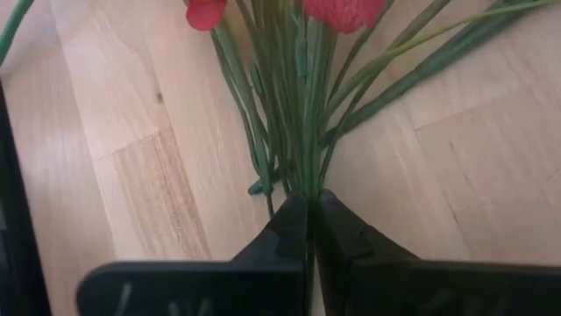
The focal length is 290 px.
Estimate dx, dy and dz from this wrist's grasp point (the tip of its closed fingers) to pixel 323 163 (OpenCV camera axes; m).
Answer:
(0.006, -0.016, 0.000)

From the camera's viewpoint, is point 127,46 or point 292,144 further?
point 127,46

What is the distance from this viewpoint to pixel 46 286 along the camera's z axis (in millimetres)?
138

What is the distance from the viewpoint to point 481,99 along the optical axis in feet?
0.324

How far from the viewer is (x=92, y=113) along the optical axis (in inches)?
5.42

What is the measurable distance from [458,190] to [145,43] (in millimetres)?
146

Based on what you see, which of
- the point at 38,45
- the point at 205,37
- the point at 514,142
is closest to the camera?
the point at 514,142

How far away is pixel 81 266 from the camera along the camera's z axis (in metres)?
0.134

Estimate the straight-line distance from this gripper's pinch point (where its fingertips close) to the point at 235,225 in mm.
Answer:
31

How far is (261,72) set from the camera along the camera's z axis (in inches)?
4.41

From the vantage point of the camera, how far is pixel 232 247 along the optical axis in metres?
0.116

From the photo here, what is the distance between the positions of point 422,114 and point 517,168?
35mm

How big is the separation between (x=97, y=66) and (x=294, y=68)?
0.332ft

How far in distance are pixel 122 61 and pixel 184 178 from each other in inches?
2.60

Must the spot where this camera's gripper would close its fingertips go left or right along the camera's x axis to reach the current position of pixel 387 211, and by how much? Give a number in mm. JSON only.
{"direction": "right", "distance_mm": 29}

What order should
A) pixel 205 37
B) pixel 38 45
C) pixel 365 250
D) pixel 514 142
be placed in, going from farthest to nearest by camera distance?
pixel 38 45, pixel 205 37, pixel 514 142, pixel 365 250

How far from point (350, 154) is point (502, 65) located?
6.0 cm

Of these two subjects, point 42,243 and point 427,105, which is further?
point 42,243

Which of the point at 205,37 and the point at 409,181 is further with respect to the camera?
the point at 205,37

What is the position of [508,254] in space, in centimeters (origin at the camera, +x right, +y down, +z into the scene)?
(7.6, 3.3, 9.4)

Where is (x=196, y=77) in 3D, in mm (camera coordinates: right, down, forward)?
(-37, -34, 125)

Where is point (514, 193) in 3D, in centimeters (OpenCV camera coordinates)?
(7.9, 1.3, 9.5)

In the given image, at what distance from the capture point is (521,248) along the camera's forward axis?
9.3 cm

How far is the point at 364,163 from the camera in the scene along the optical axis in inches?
4.19

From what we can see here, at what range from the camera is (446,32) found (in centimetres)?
10.2

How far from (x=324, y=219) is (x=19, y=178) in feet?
0.539

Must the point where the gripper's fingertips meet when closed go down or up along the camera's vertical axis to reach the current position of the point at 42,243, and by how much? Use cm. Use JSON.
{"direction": "down", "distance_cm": 2.5}
